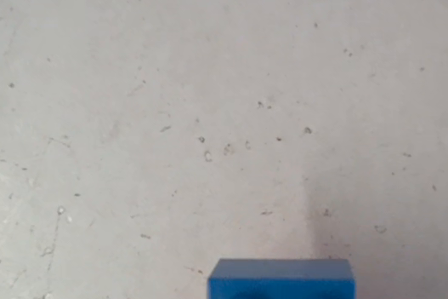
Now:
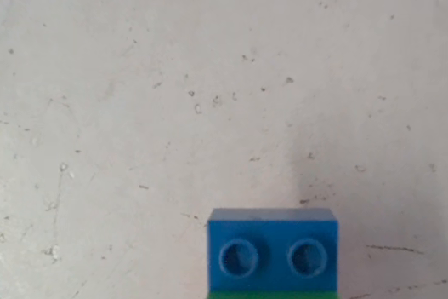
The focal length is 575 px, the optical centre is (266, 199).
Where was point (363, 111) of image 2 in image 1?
[386, 168]
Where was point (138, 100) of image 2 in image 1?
[145, 144]
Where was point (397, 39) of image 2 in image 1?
[426, 93]
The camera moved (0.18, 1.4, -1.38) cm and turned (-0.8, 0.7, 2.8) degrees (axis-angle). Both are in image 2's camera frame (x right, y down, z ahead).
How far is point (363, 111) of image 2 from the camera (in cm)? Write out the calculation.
Match in image 1: (386, 168)
Lens distortion: small, but non-square pixels can throw off triangulation
Depth by eye ~ 19.0 cm
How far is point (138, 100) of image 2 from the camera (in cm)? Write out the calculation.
Match in image 1: (145, 144)
Lens distortion: small, but non-square pixels can throw off triangulation
Depth by eye ~ 19.0 cm
